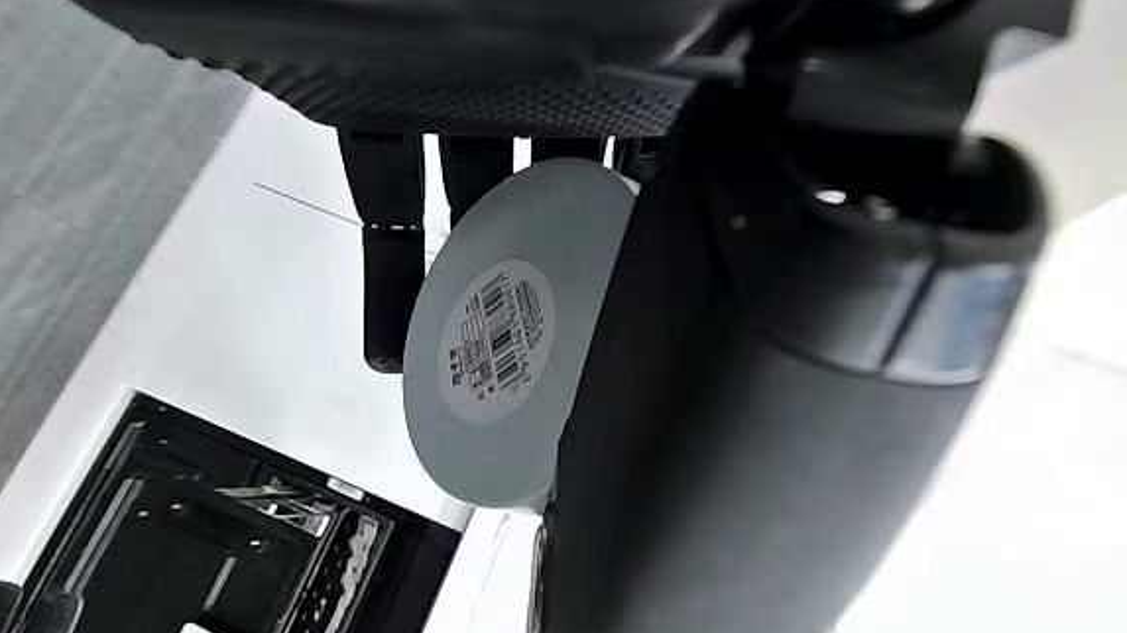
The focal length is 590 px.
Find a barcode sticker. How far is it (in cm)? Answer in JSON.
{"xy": [500, 331], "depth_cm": 10.6}
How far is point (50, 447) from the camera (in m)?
0.967
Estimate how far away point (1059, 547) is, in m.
0.923
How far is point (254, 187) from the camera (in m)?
1.080
